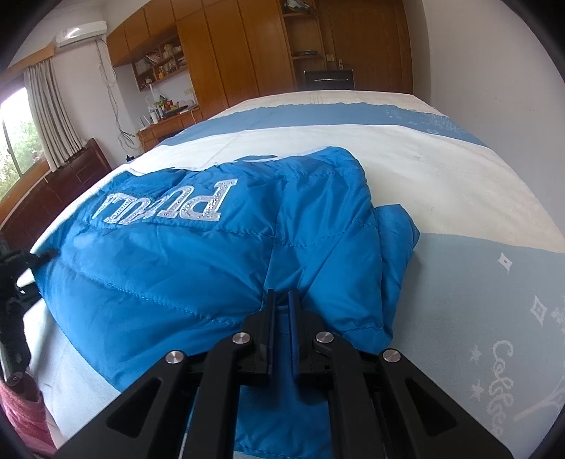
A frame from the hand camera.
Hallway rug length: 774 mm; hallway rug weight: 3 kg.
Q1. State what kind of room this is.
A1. It looks like a bedroom with wooden cabinets along the far wall.

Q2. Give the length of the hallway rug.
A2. 774 mm

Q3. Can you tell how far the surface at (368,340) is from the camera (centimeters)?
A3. 8.6

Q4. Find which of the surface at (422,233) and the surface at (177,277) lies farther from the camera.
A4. surface at (422,233)

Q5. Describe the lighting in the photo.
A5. Daylight comes in through a window on the left, and the room is fairly bright.

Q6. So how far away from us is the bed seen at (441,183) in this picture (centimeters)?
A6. 21.2

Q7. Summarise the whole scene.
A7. A puffy blue garment with silver lettering lies on a bed with a pale, patterned cover. Black gripper fingers reach in from the bottom, and another dark gripper is at the left edge by the garment. Wooden cabinets, shelves and a curtained window are in the background.

